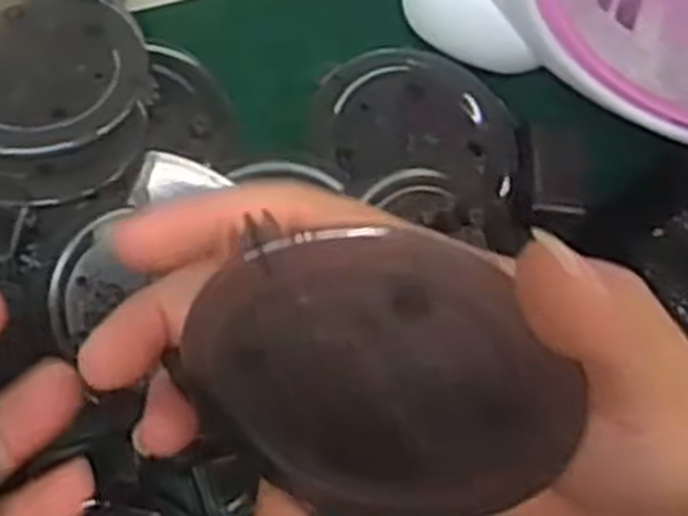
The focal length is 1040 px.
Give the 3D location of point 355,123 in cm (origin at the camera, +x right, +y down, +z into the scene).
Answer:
(0.3, -5.8, 44.5)

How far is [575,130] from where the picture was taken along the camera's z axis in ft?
1.579

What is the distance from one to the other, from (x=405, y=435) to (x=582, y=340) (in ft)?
0.216

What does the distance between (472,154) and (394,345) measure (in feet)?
0.728

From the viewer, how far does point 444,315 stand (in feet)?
0.787

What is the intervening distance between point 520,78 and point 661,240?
10.1 cm

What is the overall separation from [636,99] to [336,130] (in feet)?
0.402

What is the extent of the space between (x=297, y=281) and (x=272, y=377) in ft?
0.103

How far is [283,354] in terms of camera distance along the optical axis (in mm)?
253

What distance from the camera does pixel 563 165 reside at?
472 millimetres

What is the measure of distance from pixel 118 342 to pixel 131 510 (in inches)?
5.65

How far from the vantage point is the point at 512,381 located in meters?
0.249

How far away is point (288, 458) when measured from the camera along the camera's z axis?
0.903ft

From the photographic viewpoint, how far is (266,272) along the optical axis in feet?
0.775

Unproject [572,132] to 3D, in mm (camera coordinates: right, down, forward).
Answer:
(97, -57, 480)

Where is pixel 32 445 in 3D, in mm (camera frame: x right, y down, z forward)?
(-83, 50, 274)

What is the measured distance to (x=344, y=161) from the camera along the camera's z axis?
0.439 meters

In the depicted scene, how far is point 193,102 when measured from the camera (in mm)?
449
